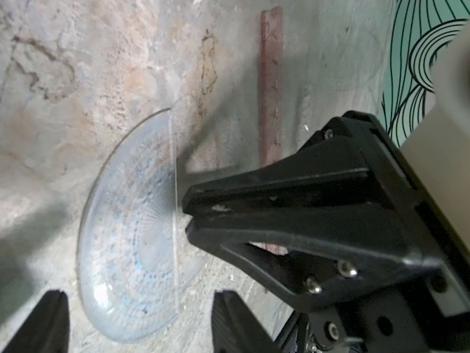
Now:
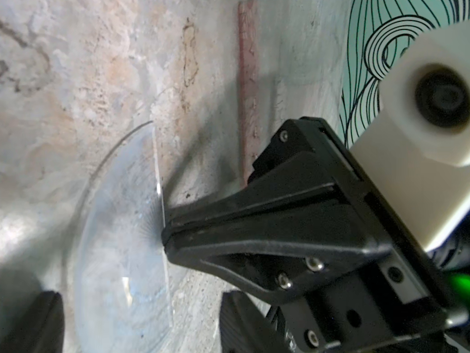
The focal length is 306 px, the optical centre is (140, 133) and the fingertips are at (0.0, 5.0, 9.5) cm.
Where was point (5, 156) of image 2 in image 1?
[33, 154]
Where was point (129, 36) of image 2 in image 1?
[148, 48]
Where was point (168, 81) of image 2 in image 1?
[185, 89]
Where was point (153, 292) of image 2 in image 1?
[161, 274]
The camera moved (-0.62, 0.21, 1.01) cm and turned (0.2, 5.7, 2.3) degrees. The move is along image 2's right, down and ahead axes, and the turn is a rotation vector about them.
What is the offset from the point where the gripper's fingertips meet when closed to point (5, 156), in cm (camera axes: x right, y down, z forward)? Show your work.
Match in image 1: (33, 154)
Lens distortion: small
With the camera's turn undone = (33, 154) rotated by (-0.2, -5.7, -2.3) degrees = (-2, 161)
Shift in x = -2 − 5 = -7 px, too small to triangulate
Estimated depth ≈ 8.2 cm
Right of the camera = (x − centre x) × depth / focal length = (5 − 140) × 8.2 / 306 = -3.6 cm
Down from the camera = (y − centre y) × depth / focal length = (156 − 133) × 8.2 / 306 = 0.6 cm
From the fingertips = (right, down, depth) − fingertips = (-3.6, 0.6, 8.2) − (0.0, 5.0, 9.5) = (-3.6, -4.4, -1.3) cm
If I closed now, would that point be between the fingertips? no
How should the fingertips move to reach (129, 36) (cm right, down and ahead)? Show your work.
Match in image 1: (148, 48)
Lens distortion: small, but non-square pixels can throw off triangulation
Estimated depth ≈ 11.3 cm
Right of the camera ≈ -0.4 cm
Down from the camera ≈ -3.4 cm
From the fingertips = (right, down, depth) − fingertips = (-0.4, -3.4, 11.3) − (0.0, 5.0, 9.5) = (-0.4, -8.4, 1.8) cm
If I closed now, would that point be between the fingertips? no
